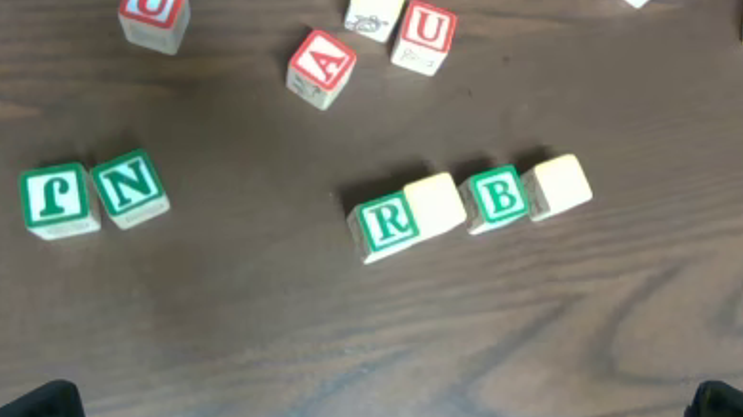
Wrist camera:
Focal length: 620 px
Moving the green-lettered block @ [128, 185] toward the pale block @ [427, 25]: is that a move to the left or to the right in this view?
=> right
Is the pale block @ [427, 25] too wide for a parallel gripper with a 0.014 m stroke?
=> yes
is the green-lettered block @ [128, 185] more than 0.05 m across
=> no
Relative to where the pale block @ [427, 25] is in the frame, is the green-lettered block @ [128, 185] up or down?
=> down
